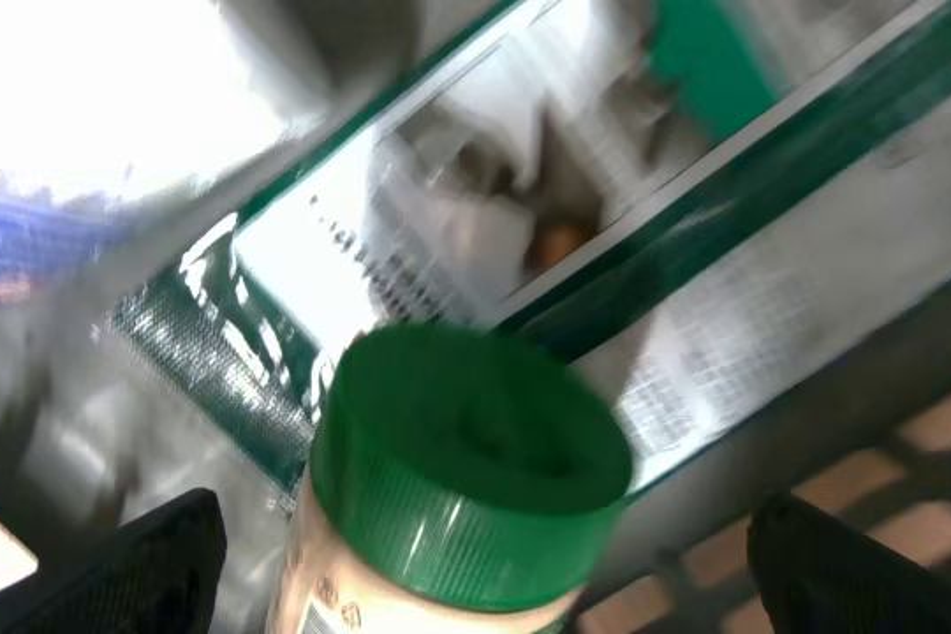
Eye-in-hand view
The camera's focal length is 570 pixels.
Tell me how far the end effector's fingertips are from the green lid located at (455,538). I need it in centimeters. 0.5 cm
